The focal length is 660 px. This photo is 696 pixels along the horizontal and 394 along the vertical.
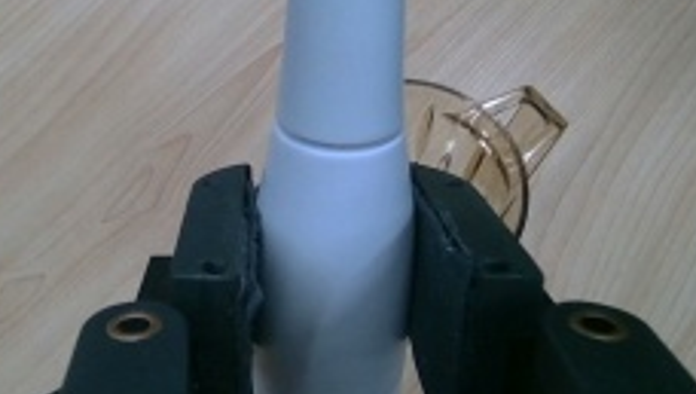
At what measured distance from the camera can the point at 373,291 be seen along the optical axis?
9.2 cm

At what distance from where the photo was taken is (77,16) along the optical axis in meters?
0.36

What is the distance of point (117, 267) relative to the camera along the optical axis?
30.4cm

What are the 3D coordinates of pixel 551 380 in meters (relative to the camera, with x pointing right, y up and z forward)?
(0.021, -0.019, 0.072)

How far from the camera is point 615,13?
36.7 centimetres

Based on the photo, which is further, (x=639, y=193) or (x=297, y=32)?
(x=639, y=193)

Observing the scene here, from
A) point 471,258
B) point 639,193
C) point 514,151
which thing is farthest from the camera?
point 639,193

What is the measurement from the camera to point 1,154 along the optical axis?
324 mm

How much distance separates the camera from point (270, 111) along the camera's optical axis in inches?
13.34

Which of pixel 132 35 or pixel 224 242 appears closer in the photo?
pixel 224 242

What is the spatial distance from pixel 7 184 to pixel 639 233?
30.4 centimetres

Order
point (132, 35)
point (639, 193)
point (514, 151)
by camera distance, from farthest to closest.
point (132, 35) → point (639, 193) → point (514, 151)

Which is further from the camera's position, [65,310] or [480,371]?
[65,310]

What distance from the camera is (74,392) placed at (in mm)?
59

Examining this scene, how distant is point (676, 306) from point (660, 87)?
11.2cm

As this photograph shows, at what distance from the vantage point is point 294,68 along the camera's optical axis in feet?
0.27

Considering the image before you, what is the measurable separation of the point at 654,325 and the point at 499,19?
0.17 metres

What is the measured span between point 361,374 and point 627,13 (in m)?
0.33

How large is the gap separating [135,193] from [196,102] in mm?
58

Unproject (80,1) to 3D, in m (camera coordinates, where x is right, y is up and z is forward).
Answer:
(-0.153, 0.113, 0.362)

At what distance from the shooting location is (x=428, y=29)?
0.36 metres

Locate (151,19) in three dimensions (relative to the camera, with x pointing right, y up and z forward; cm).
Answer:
(-11.0, 9.9, 35.8)

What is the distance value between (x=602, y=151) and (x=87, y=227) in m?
0.25
